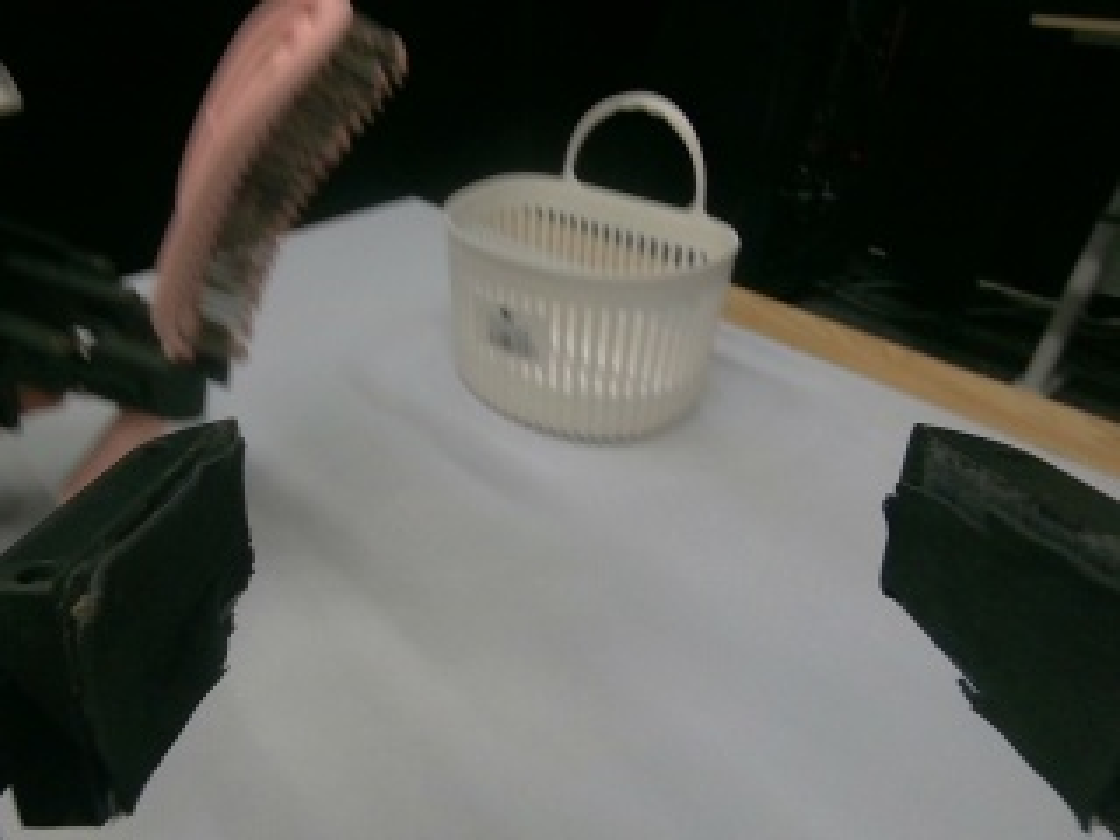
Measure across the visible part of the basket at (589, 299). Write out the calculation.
Real span: about 14.3 cm
Edge pixels: (449, 276), (732, 261)
Span in pixels = sqrt((732 - 449)^2 + (276 - 261)^2) = 283 px
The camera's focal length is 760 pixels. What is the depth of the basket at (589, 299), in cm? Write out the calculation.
Distance from the camera = focal length * real span / span in pixels = 760 * 14.3 / 283 = 38.4 cm
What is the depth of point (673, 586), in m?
0.328
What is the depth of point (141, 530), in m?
0.069
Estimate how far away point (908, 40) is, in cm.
174.1
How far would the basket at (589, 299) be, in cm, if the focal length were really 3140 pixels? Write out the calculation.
Distance from the camera = focal length * real span / span in pixels = 3140 * 14.3 / 283 = 158.7 cm
